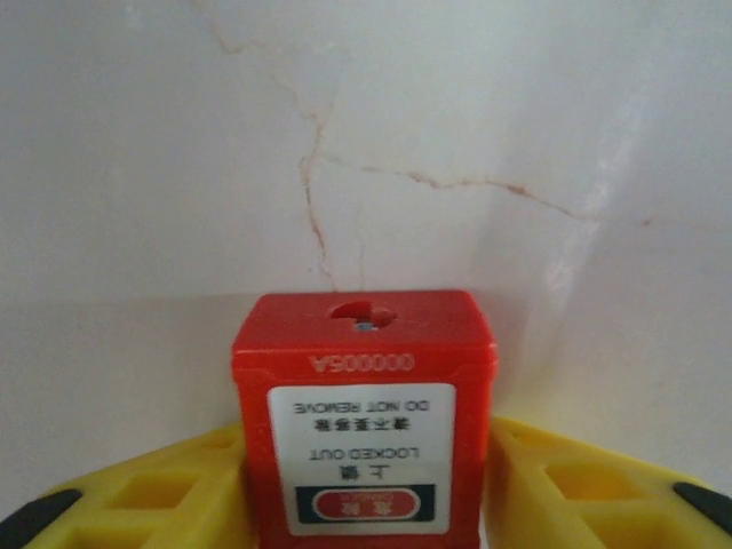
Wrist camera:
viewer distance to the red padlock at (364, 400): 6.6 cm
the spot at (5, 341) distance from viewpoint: 8.6 cm
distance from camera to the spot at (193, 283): 8.1 cm
